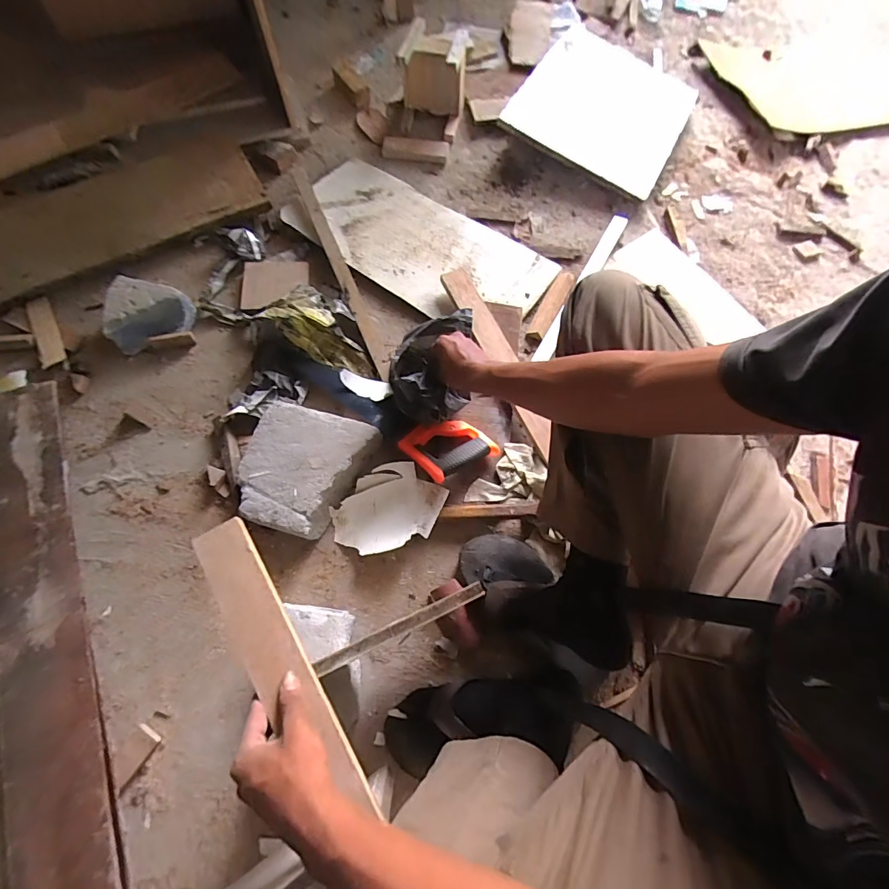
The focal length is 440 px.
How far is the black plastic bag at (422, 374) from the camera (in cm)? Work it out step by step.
Opposite edges: (430, 319), (430, 423)
Actual size ≈ 16.3 cm
Apparent size = 423 - 319 = 104 px
Depth = focal length · actual size / apparent size = 440 · 16.3 / 104 = 69.0 cm
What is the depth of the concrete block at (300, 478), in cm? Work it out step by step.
Opposite edges: (257, 423), (378, 463)
Actual size ≈ 20.7 cm
Apparent size = √((378 - 257)² + (463 - 423)²) = 127 px
Depth = focal length · actual size / apparent size = 440 · 20.7 / 127 = 71.7 cm
